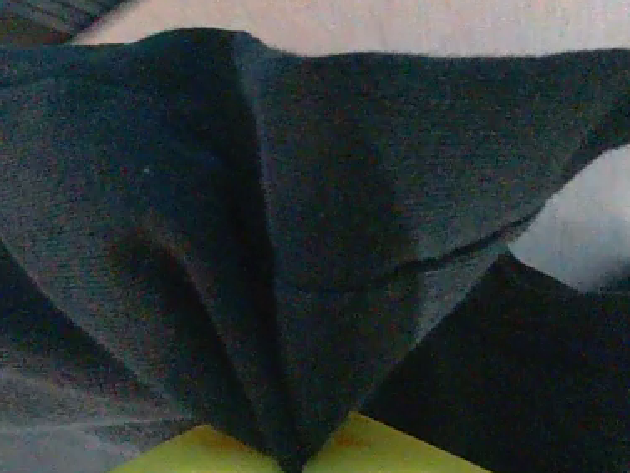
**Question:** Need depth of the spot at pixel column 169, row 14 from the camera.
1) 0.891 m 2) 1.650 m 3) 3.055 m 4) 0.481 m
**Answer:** 4)

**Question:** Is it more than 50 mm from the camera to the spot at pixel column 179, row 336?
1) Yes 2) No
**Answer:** 1)

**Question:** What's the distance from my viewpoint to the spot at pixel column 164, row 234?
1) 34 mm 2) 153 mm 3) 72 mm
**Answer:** 3)

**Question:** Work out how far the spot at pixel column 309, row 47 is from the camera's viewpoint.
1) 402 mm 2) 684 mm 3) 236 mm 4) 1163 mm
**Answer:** 1)

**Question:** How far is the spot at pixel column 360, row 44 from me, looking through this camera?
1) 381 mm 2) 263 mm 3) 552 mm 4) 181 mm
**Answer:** 1)

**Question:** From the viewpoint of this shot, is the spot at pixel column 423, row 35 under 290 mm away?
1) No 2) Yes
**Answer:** 1)

